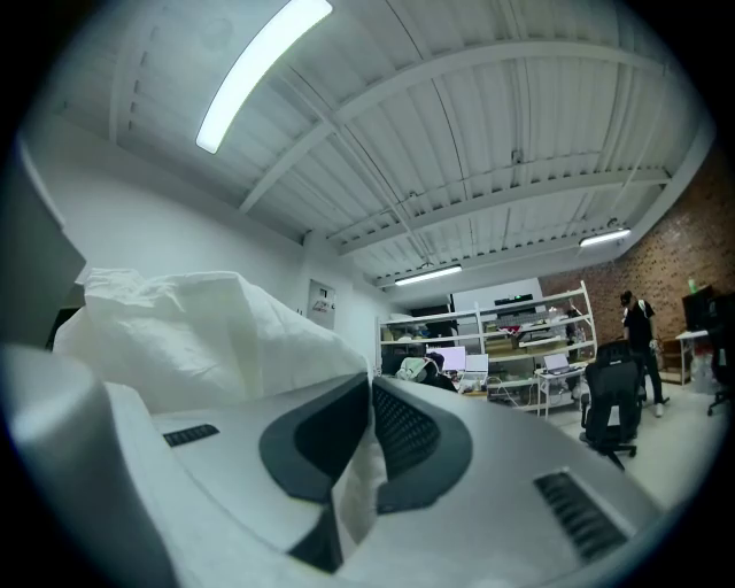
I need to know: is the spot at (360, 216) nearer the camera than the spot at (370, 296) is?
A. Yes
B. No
A

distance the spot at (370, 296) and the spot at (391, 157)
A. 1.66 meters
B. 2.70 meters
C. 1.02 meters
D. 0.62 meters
B

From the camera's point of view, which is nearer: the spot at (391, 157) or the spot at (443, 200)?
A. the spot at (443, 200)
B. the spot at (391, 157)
B

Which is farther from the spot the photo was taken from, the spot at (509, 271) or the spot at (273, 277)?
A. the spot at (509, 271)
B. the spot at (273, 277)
A

